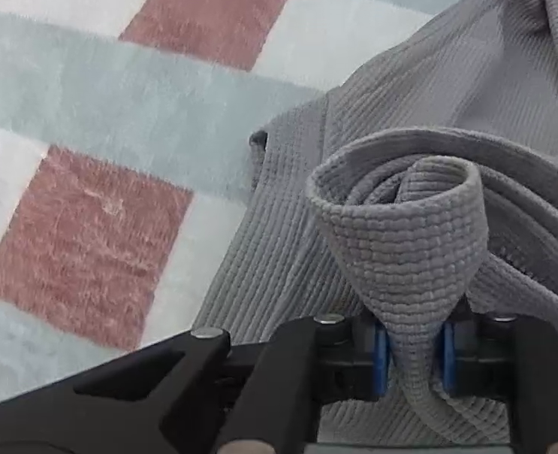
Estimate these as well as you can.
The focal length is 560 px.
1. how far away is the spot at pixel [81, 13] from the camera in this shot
It's roughly 27.1 centimeters from the lens.
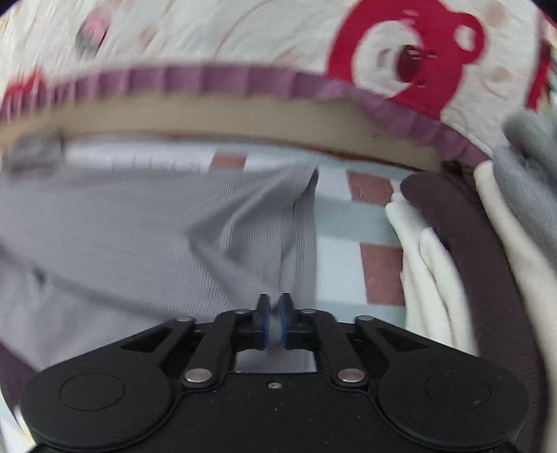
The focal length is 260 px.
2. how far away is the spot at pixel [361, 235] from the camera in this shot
It's roughly 25.4 centimeters from the lens.
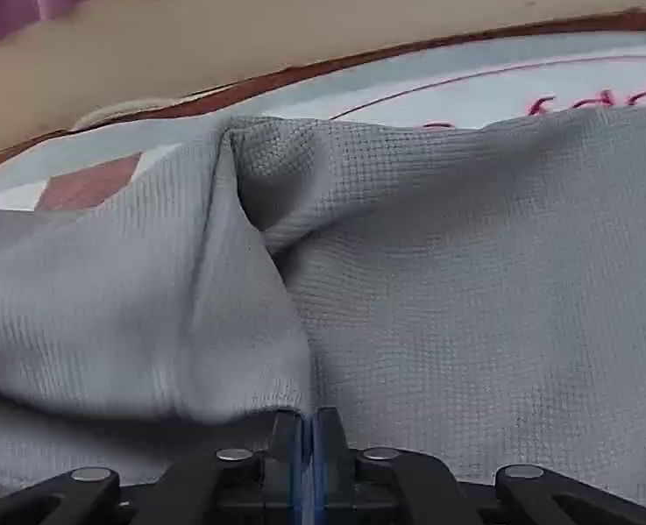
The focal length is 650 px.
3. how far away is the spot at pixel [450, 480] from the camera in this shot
It's roughly 9.2 centimeters from the lens.
